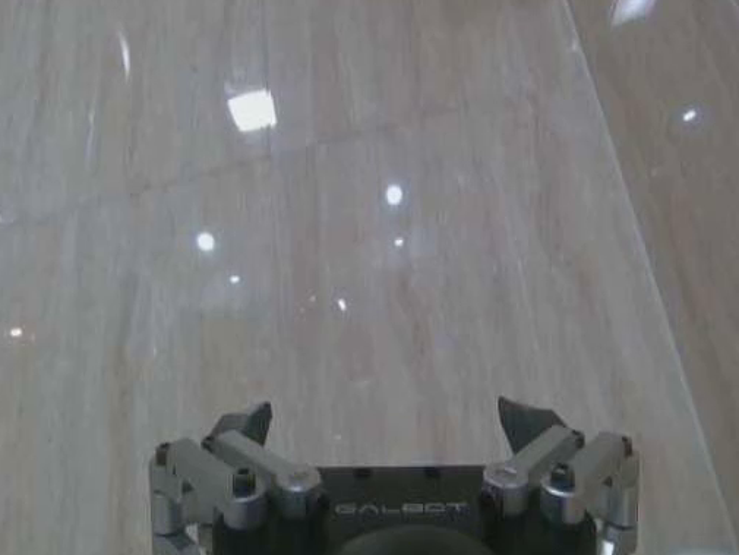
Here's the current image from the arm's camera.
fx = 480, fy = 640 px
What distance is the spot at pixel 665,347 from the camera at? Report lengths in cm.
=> 49.6
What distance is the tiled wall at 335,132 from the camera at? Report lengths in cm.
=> 66.6
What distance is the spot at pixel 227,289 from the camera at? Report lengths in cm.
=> 58.8
